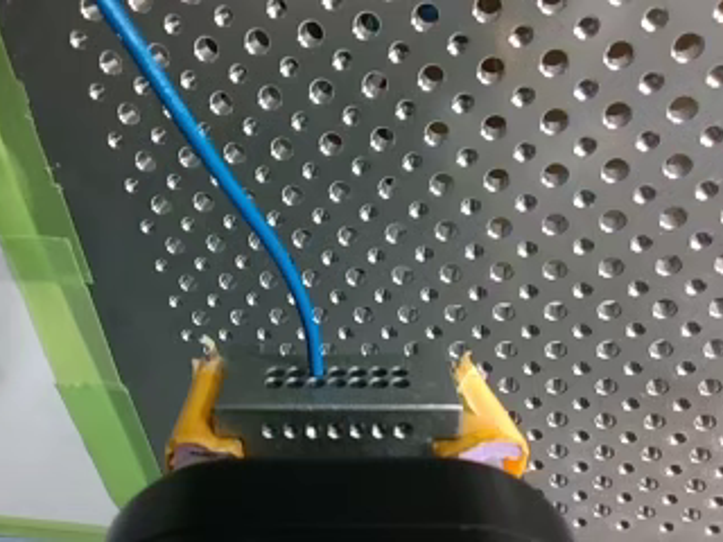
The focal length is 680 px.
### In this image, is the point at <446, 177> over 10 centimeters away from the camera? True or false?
True.

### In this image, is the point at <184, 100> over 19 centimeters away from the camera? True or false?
True.

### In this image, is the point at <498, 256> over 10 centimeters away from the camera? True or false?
True.

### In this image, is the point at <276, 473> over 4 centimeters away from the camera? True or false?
True.

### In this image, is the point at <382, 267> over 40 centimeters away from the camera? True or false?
False.

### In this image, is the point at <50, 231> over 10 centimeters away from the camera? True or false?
True.

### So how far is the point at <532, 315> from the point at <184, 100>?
Roughly 16.4 centimeters.

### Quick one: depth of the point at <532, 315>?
Roughly 28.6 centimeters.

